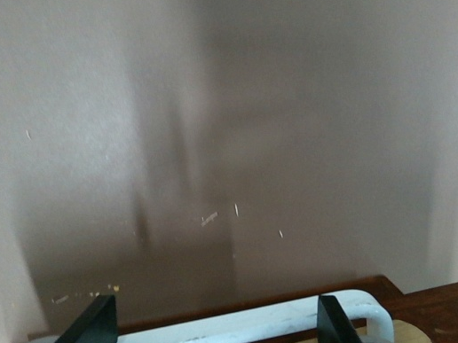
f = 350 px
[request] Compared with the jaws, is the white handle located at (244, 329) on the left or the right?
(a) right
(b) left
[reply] a
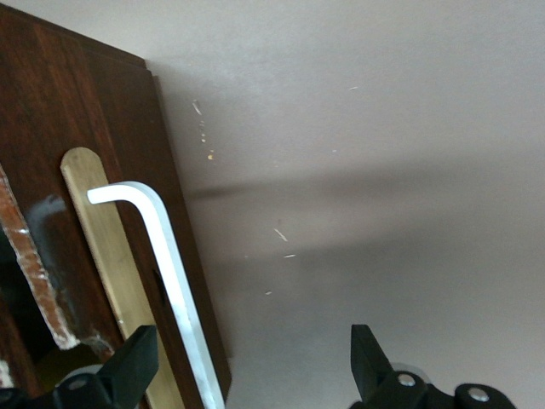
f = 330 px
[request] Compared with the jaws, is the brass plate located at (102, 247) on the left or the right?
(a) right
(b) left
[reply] b
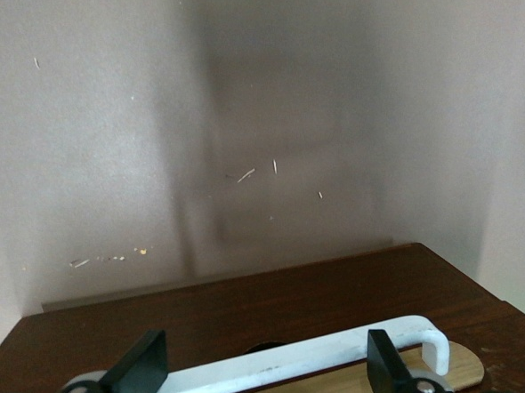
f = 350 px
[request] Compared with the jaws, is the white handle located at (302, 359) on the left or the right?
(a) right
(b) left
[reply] a
